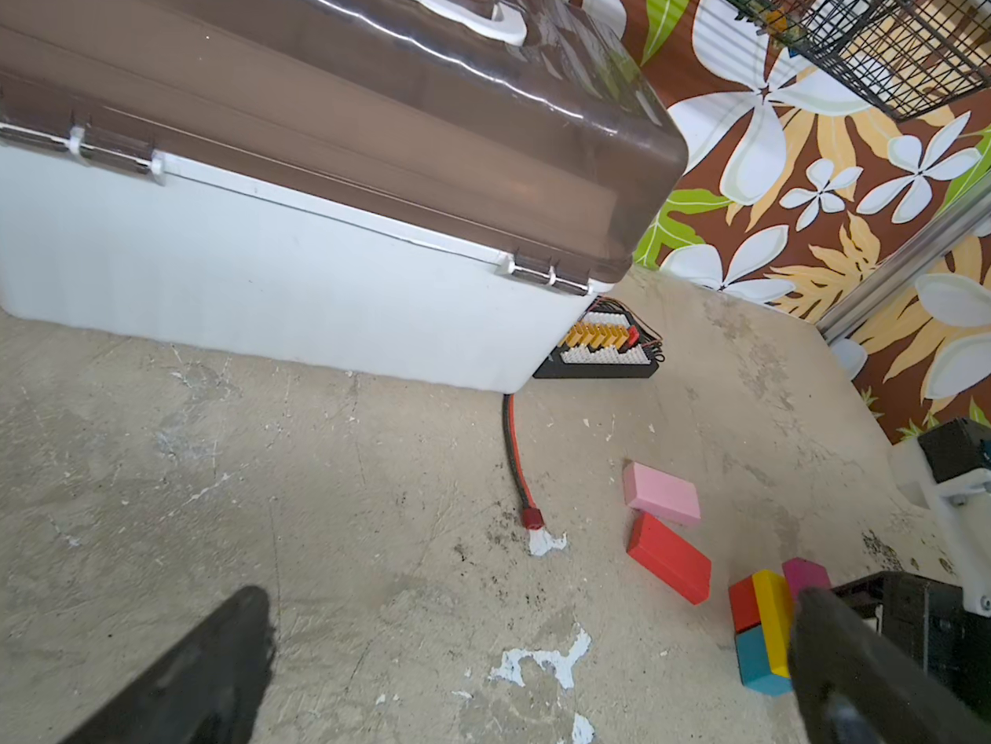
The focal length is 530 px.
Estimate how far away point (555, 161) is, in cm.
26.3
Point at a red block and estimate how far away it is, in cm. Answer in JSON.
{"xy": [657, 547], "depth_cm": 37.2}
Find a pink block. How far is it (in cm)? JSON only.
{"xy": [663, 494], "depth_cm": 40.7}
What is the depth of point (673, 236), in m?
0.677
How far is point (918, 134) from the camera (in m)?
0.627
